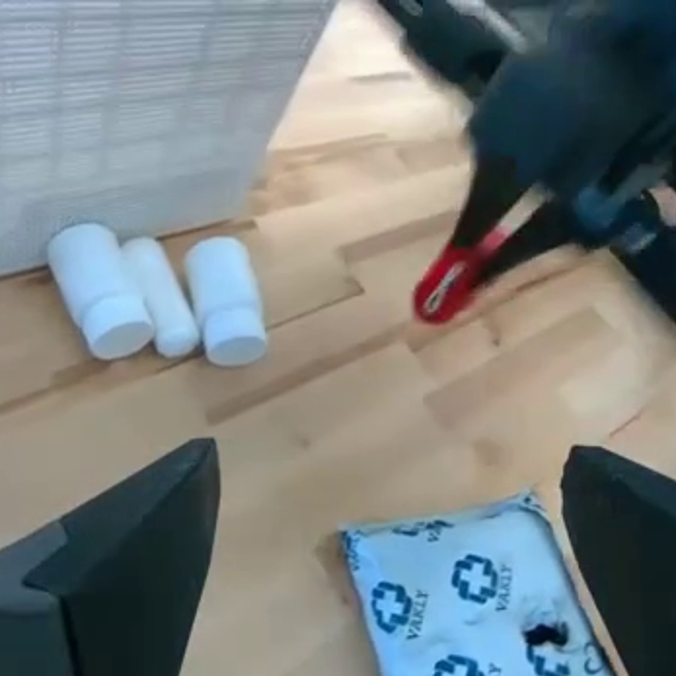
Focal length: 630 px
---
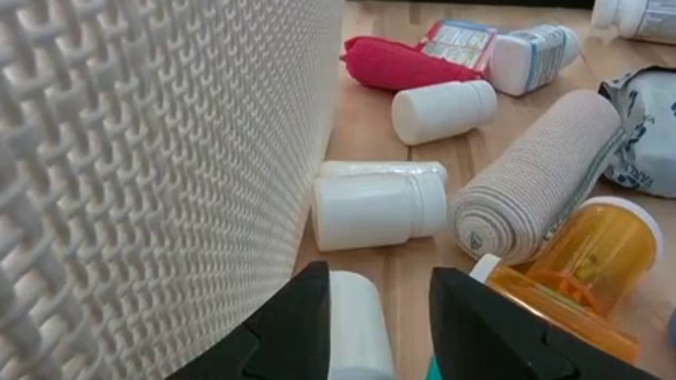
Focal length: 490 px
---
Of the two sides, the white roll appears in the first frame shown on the left.
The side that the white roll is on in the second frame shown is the right.
